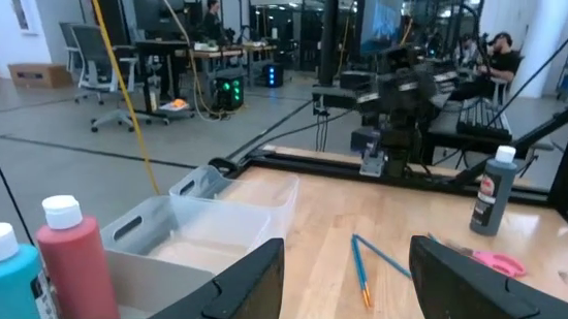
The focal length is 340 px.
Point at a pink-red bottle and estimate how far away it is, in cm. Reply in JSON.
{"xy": [68, 237], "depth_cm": 31.1}
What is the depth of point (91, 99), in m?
5.21
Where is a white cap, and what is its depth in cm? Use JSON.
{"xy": [64, 217], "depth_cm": 31.0}
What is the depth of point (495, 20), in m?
5.18
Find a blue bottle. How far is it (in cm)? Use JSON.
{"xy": [16, 294], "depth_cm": 27.1}
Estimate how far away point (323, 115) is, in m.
1.30
